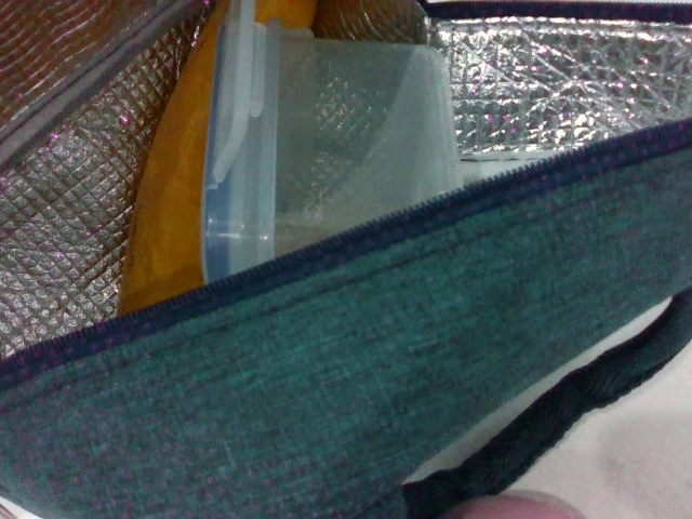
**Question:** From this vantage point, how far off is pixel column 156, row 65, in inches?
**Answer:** About 9.7 in

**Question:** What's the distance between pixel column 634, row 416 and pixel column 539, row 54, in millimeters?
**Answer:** About 143 mm

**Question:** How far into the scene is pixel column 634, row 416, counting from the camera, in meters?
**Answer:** About 0.254 m

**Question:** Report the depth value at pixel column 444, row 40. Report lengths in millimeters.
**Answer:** About 205 mm

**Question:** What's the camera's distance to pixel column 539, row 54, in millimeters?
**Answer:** About 204 mm

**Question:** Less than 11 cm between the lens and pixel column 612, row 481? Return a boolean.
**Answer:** False

